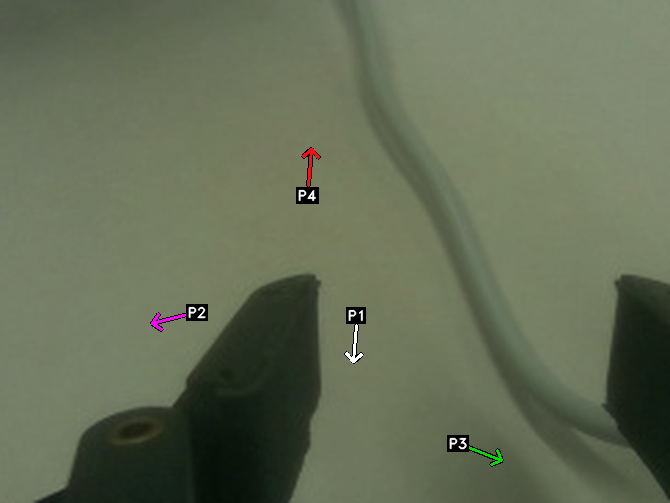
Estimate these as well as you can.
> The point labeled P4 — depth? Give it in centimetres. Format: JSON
{"answer_cm": 21.2}
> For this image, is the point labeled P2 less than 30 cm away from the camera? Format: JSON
{"answer": true}
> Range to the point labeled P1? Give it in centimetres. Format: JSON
{"answer_cm": 16.2}
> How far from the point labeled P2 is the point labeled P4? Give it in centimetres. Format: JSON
{"answer_cm": 7.9}
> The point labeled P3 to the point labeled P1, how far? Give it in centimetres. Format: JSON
{"answer_cm": 4.7}
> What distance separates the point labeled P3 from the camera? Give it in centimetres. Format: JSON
{"answer_cm": 14.0}
